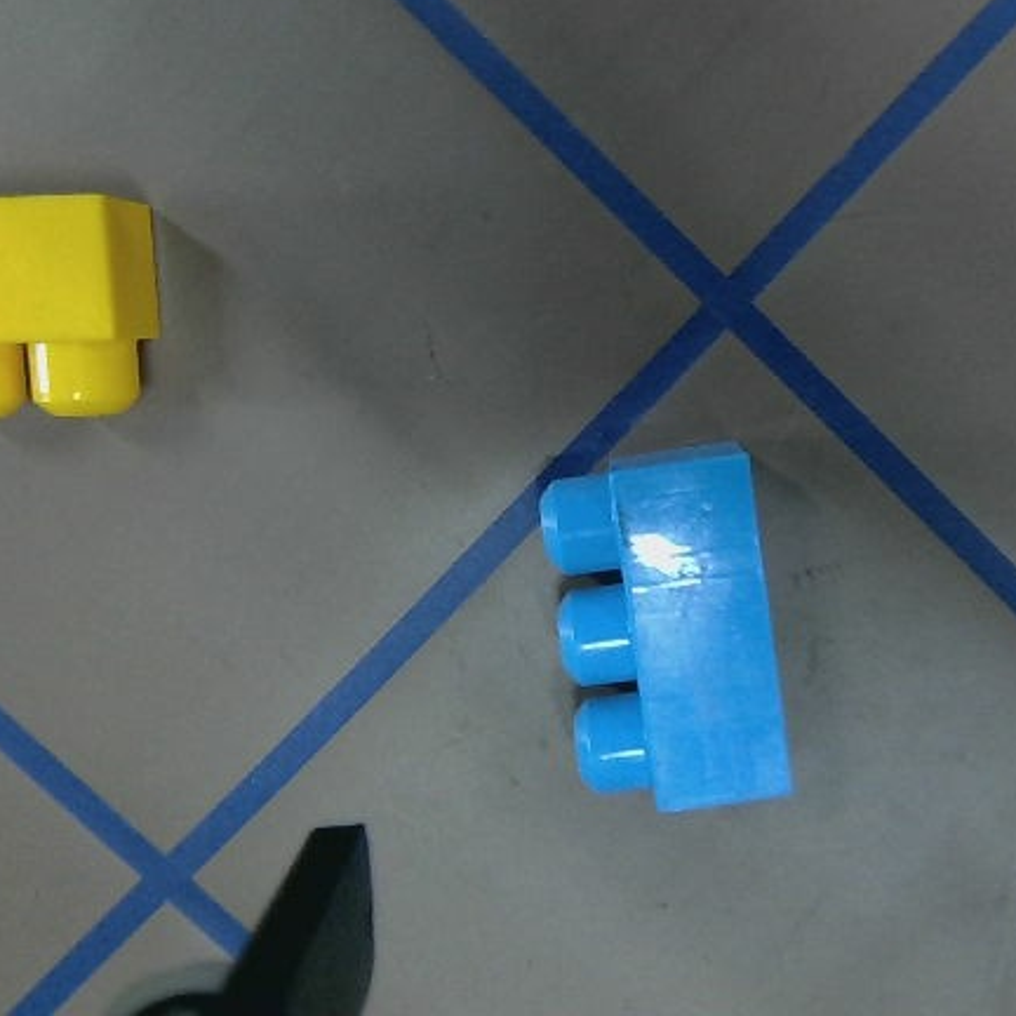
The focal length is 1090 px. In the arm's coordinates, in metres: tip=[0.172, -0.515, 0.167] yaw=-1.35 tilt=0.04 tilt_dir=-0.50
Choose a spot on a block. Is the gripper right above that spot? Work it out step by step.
Block: at (678, 629)
Going straight down, the gripper lands at: (662, 633)
Offset right in the image ≈ 0.004 m
Offset up in the image ≈ 0.001 m
Image right, in the arm's axes = (cos(yaw), sin(yaw)) = (cos(-1.35), sin(-1.35)) = (0.219, -0.976)
Image up, in the arm's axes = (-sin(yaw), cos(yaw)) = (0.976, 0.219)
Move = offset right × image right + offset up × image up = 0.004 × (0.219, -0.976) + 0.001 × (0.976, 0.219) = (0.002, -0.004) m
Goal = tip + move = (0.172, -0.515) + (0.002, -0.004) = (0.174, -0.519) m
Length of the move = √(0.002² + (-0.004)²) = 0.004 m
Lined up (within 0.02 m)? 0.004 < 0.02, so yes
